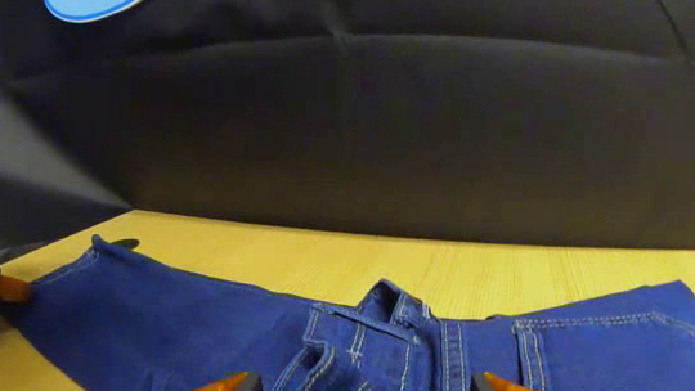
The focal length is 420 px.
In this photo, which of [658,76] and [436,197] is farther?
[436,197]

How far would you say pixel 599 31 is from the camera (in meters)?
0.30

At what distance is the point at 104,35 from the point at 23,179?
0.45 m

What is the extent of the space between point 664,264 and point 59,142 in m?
0.95

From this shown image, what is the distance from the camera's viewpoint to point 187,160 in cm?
54.8

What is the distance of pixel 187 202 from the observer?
1.968ft

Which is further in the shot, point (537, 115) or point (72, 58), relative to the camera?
point (72, 58)

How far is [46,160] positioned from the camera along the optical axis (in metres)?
0.66

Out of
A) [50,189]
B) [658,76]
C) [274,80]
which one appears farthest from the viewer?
[50,189]

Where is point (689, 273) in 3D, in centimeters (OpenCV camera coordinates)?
(37.3, 9.5, 32.9)

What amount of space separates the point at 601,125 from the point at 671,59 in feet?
0.36

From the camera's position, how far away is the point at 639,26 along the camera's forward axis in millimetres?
283

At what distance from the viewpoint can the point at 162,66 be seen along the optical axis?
0.47 meters

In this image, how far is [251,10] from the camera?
0.40 metres

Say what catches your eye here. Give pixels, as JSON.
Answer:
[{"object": "blue jeans", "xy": [435, 372]}]

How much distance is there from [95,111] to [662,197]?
0.78 metres

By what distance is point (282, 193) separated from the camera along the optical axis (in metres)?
0.53

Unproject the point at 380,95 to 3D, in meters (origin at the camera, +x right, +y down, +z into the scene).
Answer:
(0.033, -0.117, 0.413)
